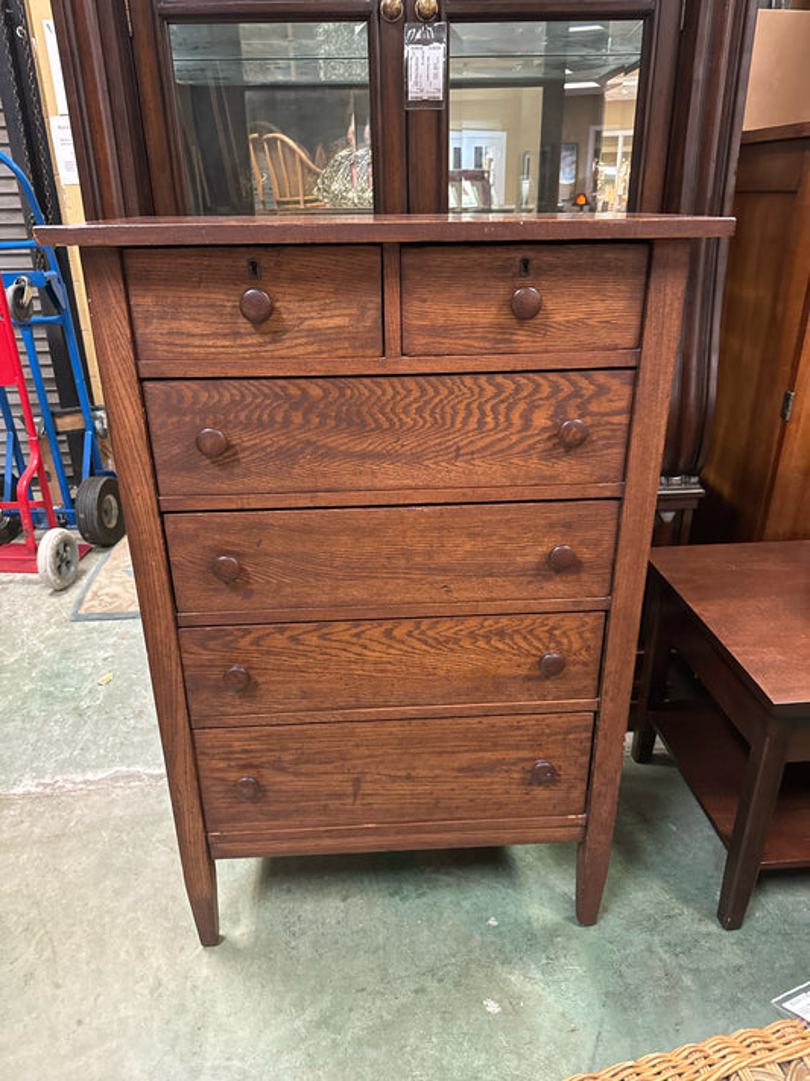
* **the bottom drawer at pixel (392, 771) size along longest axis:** 0.60 m
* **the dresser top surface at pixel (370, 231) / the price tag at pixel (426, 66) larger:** the dresser top surface
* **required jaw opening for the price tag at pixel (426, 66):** 0.07 m
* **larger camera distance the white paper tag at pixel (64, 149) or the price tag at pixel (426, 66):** the white paper tag
